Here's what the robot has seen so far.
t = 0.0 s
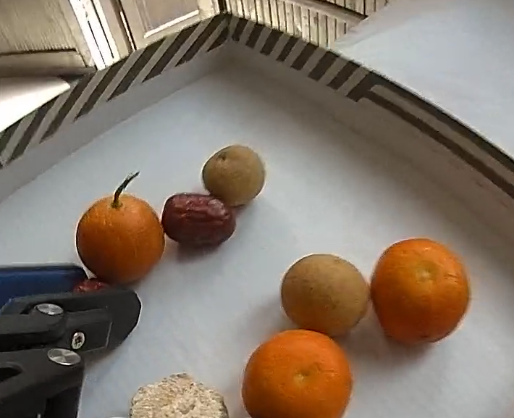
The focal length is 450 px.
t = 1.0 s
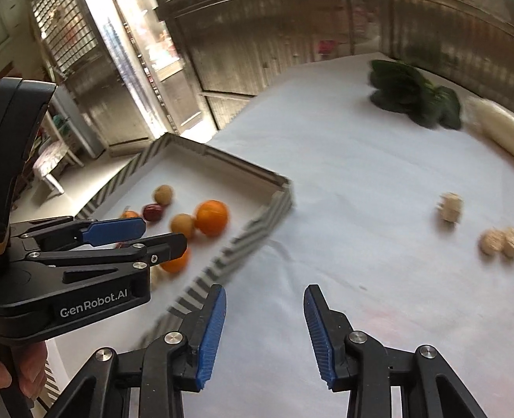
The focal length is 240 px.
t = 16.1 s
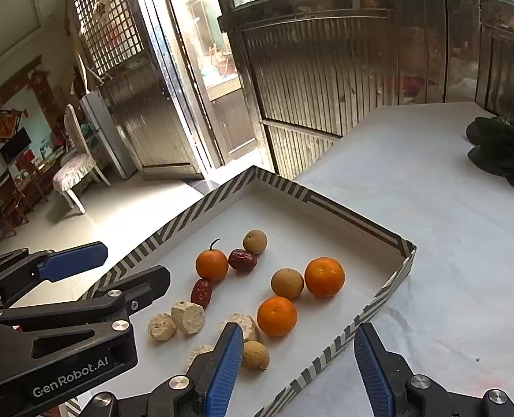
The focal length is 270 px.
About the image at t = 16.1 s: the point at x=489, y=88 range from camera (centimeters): 37.9
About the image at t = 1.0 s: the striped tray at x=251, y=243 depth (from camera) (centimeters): 20.1
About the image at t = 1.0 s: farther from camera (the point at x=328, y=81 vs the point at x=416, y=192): point at x=328, y=81
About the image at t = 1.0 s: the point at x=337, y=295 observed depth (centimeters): 17.1
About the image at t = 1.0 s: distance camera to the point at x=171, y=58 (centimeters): 159.6
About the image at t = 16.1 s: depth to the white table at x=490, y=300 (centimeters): 16.3
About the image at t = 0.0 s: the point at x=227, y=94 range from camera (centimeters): 23.6
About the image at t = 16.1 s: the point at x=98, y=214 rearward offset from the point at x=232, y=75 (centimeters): 39.5
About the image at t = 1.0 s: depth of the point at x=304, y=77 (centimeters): 43.0
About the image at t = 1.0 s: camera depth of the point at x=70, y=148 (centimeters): 227.5
